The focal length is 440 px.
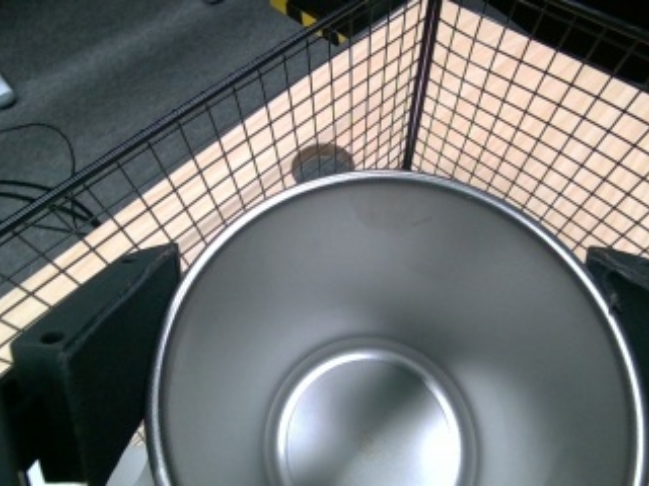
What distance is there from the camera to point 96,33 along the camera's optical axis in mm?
1544

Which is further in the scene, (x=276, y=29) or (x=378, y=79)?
(x=276, y=29)

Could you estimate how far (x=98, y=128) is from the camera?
1.304 meters

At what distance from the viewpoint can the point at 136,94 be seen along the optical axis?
137.6cm

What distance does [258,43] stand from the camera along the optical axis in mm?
1479

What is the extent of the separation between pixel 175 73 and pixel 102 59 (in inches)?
10.54

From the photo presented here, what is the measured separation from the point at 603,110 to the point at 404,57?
0.186m

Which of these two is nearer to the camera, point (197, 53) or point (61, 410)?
point (61, 410)

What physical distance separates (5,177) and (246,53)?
31.34 inches

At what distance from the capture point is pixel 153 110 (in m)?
1.335

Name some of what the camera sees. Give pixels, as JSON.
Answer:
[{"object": "steel cup", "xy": [396, 335]}]

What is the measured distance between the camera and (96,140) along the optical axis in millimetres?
1282

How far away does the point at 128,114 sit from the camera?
1.332 m

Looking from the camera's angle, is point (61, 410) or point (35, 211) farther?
point (35, 211)

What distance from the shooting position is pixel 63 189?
13.9cm

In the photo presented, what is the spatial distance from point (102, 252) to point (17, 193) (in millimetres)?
1102

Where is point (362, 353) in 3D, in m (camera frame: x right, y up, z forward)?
(0.009, -0.027, 0.108)

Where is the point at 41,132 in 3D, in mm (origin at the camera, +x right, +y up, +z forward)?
(-826, 324, 1306)
